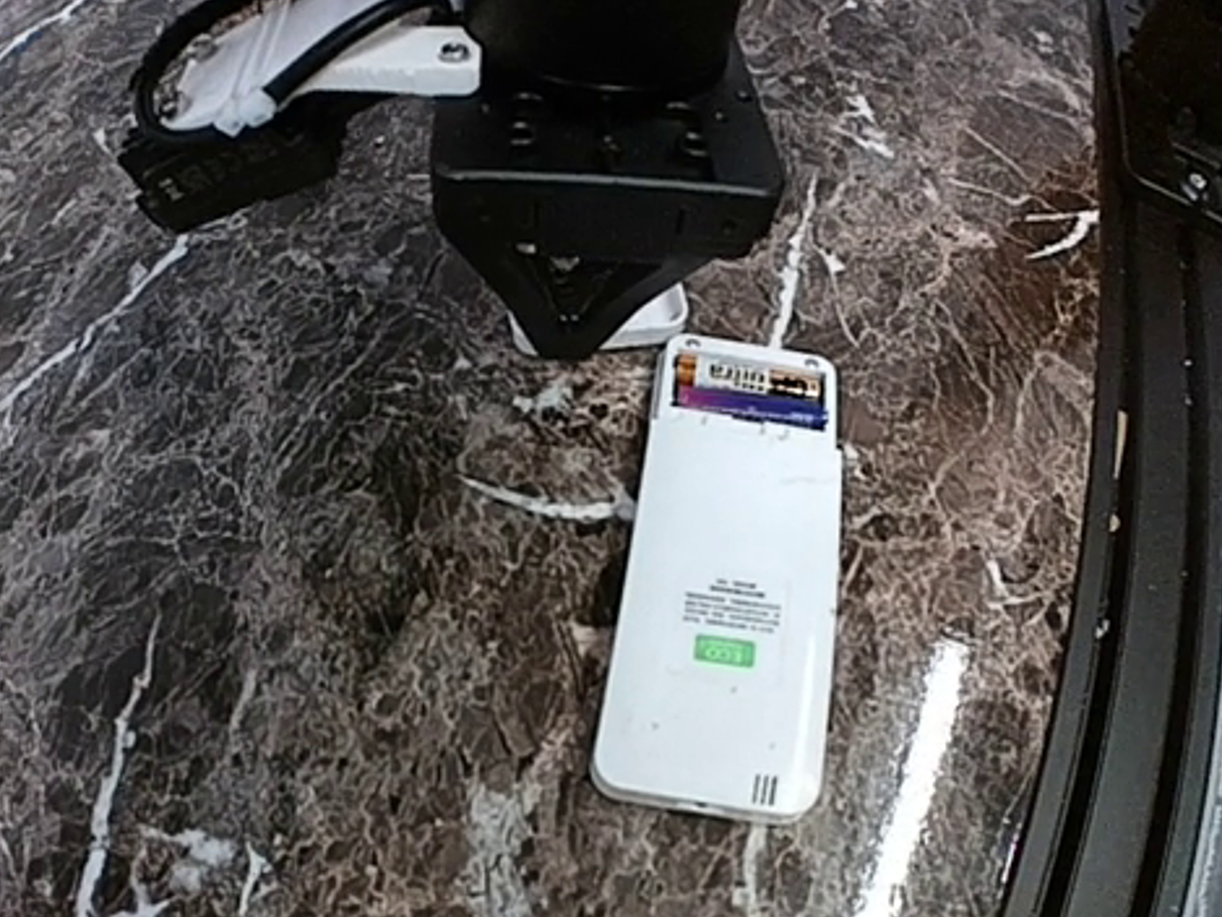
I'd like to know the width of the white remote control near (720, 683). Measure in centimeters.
Somewhere near 5.4 cm.
